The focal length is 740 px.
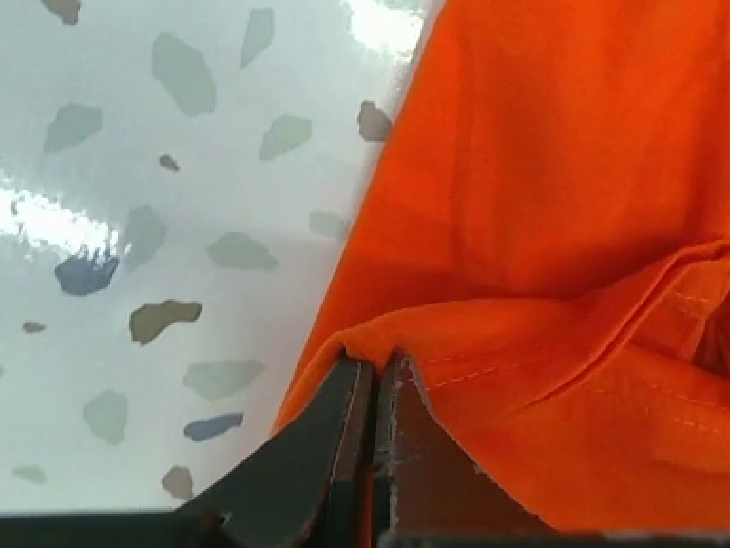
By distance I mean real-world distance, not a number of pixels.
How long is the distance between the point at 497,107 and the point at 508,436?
0.271 feet

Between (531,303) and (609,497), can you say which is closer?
(531,303)

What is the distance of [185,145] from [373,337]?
0.233 feet

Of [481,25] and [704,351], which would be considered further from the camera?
[704,351]

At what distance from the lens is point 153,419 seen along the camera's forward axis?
20.6 cm

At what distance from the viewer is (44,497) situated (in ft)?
0.689

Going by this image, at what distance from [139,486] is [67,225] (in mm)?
75

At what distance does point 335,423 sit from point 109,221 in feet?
0.360

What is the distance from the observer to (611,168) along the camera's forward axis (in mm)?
181

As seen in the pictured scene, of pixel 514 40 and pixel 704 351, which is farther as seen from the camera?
pixel 704 351

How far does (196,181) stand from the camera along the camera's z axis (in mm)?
188

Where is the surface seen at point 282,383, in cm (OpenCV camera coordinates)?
(-2.2, 3.0, 20.6)

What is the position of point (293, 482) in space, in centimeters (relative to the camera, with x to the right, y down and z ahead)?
(-0.8, 2.3, 8.5)

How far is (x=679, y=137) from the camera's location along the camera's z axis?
18.1 centimetres

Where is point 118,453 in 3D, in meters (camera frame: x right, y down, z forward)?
(-0.067, 0.049, 0.208)

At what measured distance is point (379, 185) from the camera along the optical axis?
0.187m

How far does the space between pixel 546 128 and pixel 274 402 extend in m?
0.103

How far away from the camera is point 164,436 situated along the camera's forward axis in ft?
0.682

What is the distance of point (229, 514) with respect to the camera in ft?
0.243

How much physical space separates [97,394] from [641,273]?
0.471 feet

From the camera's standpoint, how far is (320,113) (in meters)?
0.186
